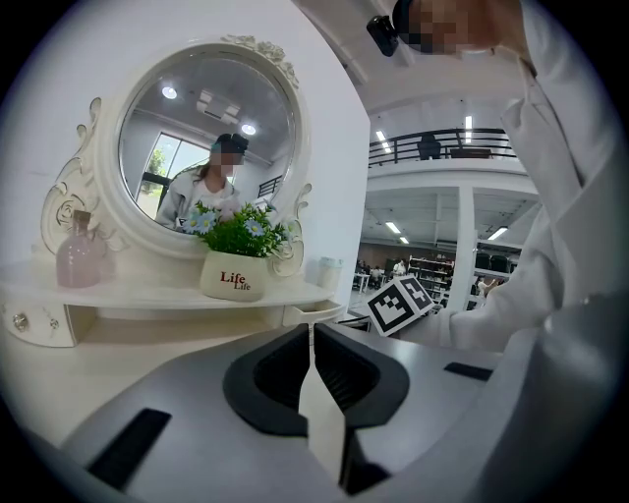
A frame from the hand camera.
[request] Tell me whether the spot at pixel (302, 335) is closer to the camera than the spot at pixel (203, 214).
[reply] Yes.
[request] How far would I have to move to get from the spot at pixel (302, 335) to the spot at pixel (288, 137) in a straight line? I need it in inches.
[reply] 20.9
[request] Could you estimate how far the spot at pixel (305, 304) is from the camera? I need it in inches.
[reply] 13.5
[request] Measured from the camera, is the spot at pixel (356, 338) farther than the spot at pixel (214, 211)?
[reply] No.
